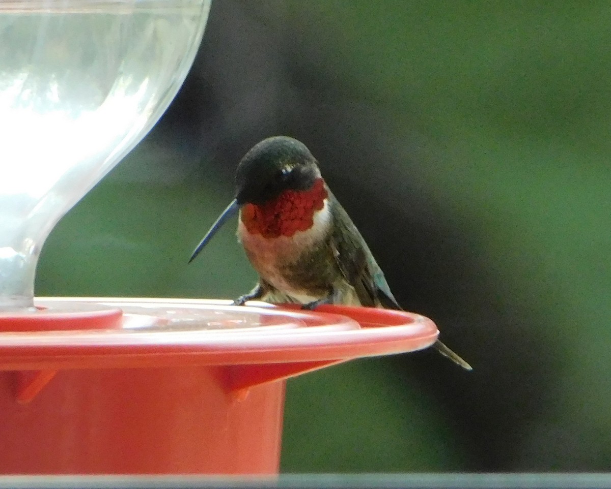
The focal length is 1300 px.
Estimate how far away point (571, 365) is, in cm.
26.2
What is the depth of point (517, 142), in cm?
24.7
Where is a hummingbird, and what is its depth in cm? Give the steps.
Pixel: (301, 236)
Edge pixels: (240, 162), (465, 367)
Size in the image = √((465 - 240)² + (367 - 162)²) = 304 px
Real size ≈ 5.2 cm
Distance from the camera = focal length × real size / size in the image = 1300 × 5.2 / 304 = 22.2 cm
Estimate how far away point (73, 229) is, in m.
0.239
